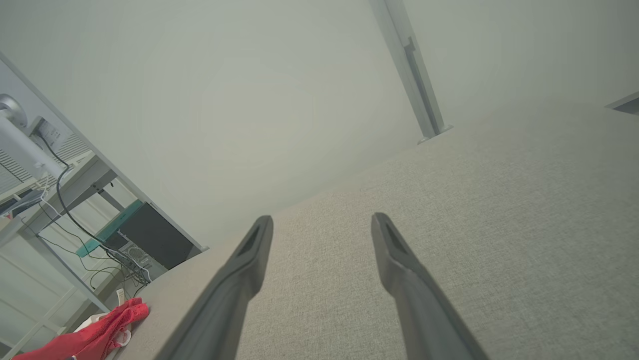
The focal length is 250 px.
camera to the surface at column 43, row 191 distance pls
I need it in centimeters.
Looks like 100.5 cm.

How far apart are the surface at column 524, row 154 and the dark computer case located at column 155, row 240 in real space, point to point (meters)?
Approximately 1.988 m.

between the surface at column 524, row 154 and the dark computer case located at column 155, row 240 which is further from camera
Looks like the dark computer case located at column 155, row 240.

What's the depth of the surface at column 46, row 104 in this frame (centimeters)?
Close to 75.1 cm.

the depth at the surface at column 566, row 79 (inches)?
24.7 in or so.

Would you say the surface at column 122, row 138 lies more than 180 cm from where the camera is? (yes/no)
no

